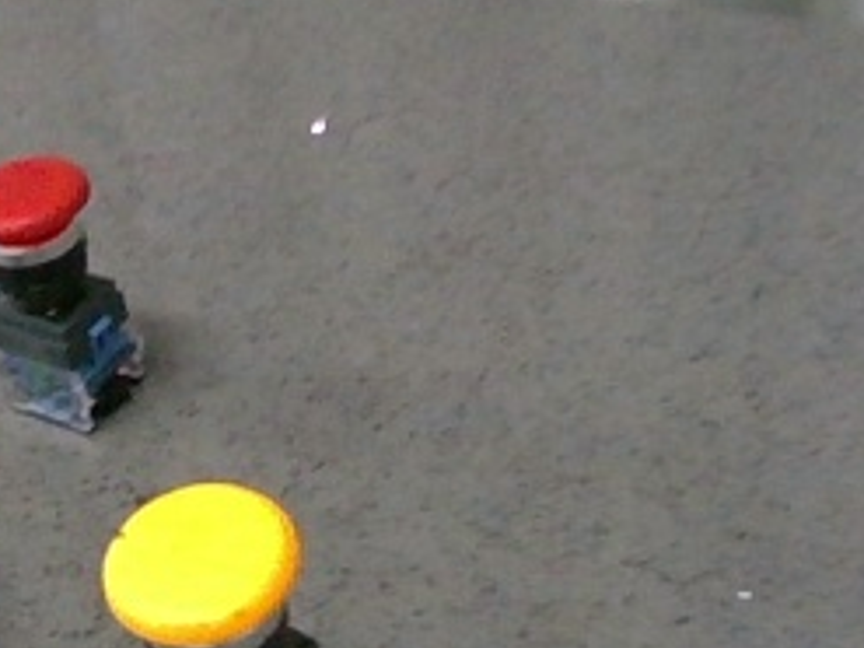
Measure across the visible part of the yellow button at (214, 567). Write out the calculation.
Actual size: about 3.9 cm
Edge pixels: (103, 567), (299, 567)
Apparent size = 299 - 103 = 196 px
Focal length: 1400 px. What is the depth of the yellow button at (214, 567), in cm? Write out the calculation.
Depth = focal length * actual size / apparent size = 1400 * 3.9 / 196 = 27.9 cm
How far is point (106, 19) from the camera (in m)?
0.699
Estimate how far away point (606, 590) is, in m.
0.348
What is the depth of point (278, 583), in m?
0.268
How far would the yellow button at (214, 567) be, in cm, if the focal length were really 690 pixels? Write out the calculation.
Depth = focal length * actual size / apparent size = 690 * 3.9 / 196 = 13.7 cm
